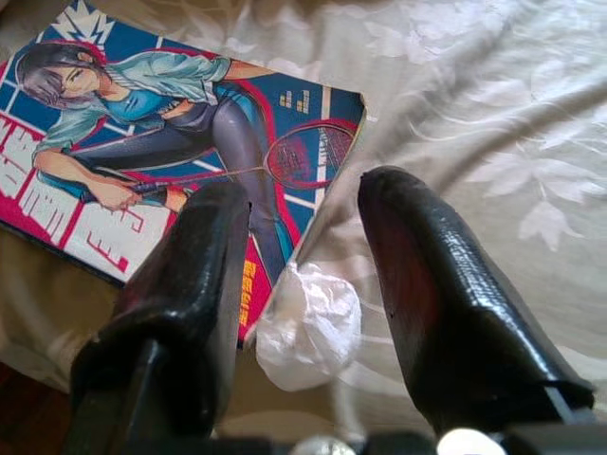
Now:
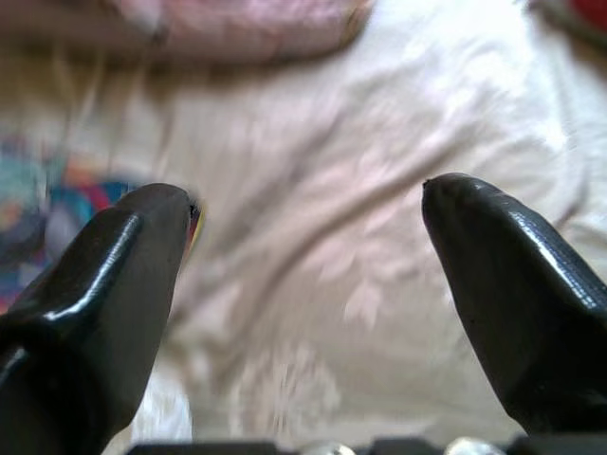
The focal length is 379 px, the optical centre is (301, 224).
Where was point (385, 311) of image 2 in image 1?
[570, 235]
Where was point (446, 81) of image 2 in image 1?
out of view
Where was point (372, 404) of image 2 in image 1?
[555, 332]
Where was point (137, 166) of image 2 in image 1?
[292, 68]
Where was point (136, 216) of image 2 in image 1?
on the gripper
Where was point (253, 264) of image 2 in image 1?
[415, 171]
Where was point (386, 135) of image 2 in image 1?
[569, 42]
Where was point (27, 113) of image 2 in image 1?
[189, 18]
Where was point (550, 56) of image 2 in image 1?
out of view
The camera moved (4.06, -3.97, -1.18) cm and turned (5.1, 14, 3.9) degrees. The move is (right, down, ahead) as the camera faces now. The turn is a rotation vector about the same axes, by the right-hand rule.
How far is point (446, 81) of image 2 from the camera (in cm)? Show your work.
In image 1: out of view, so can't triangulate
Depth by eye ≈ 41.5 cm
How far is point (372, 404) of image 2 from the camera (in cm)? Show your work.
In image 1: (555, 332)
Lens distortion: small
Corrected for the turn = (555, 332) rotated by (-5.1, -14, -3.9) degrees = (449, 341)
Disparity in x = 449 − 372 = 77 px
Pixels from centre = 449 − 301 = 148 px
Depth = (focal length × move right − pixels from centre × move ahead) ÷ disparity = (379 × 4.06 − 148 × (-1.18)) ÷ 77 = (1538.74 − (-174.64)) ÷ 77 = 1713.38 ÷ 77 = 22.3 cm
